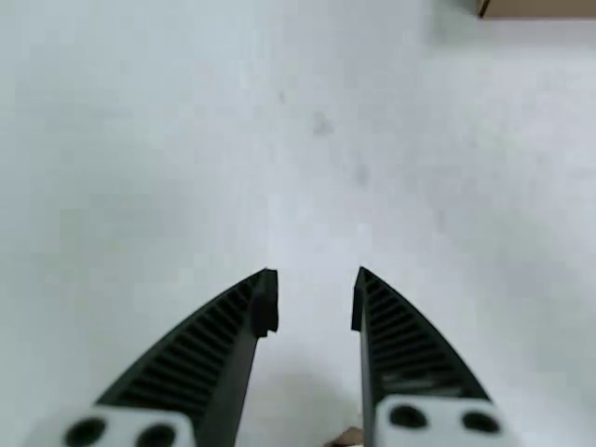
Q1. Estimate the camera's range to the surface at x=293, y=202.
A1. 29.4 cm.

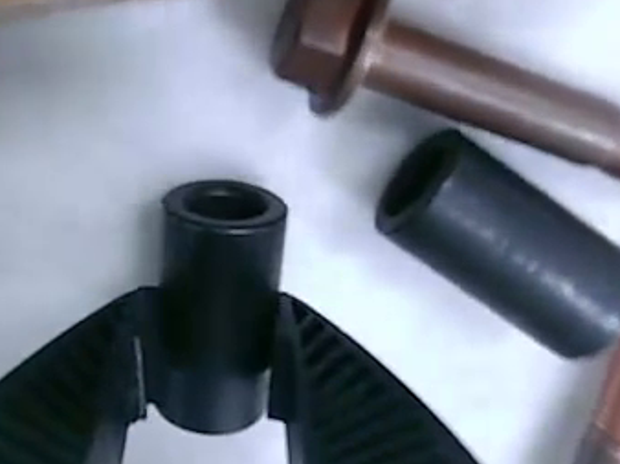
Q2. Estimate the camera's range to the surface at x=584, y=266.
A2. 11.4 cm.

